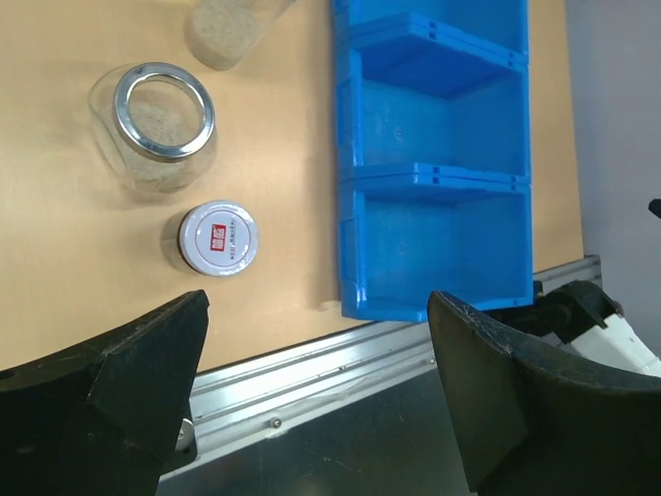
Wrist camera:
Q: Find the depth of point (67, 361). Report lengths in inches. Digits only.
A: 3.3
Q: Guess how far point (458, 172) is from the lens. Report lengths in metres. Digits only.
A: 0.433
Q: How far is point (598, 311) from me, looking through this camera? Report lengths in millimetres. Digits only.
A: 532
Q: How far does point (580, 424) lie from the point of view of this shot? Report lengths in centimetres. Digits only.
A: 5.8
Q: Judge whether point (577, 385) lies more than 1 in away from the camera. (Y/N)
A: Y
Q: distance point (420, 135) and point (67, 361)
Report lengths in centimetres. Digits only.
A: 53.4
